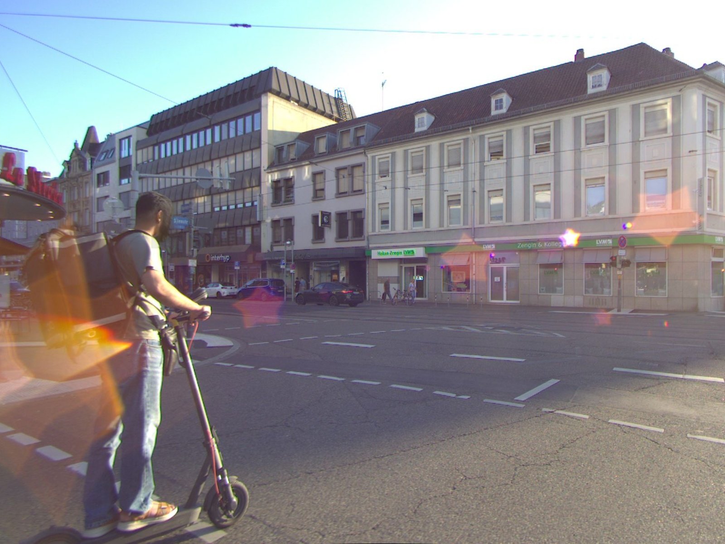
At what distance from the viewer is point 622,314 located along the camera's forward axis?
666 inches

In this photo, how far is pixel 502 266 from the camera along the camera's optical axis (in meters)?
27.7

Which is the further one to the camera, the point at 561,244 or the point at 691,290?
the point at 561,244

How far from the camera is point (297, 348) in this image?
974 cm

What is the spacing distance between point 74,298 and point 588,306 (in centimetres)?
2418

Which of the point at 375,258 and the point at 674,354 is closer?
the point at 674,354

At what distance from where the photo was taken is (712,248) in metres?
22.7

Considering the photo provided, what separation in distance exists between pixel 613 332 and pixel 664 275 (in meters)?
13.9

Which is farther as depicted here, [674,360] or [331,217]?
[331,217]

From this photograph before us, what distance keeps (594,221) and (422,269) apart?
41.1 feet

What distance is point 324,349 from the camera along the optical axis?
31.1 feet

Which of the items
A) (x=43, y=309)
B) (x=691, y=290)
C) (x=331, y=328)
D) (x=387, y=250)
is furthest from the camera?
(x=387, y=250)

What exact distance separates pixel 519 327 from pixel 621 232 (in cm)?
1290

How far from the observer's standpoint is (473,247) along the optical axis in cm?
2836

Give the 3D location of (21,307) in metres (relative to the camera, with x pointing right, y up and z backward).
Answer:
(-1.38, -0.14, -1.90)

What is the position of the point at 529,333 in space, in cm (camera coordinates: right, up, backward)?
(427, -152, -1116)

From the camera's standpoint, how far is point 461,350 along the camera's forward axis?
29.4 feet

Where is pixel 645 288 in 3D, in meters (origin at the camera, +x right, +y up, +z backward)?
(14.88, -0.83, -22.70)

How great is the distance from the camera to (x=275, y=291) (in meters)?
35.0

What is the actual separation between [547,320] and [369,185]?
851 inches

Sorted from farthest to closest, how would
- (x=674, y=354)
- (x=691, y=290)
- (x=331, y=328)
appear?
(x=691, y=290) > (x=331, y=328) > (x=674, y=354)

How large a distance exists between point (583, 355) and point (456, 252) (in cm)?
2118

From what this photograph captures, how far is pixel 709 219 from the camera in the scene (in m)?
22.3
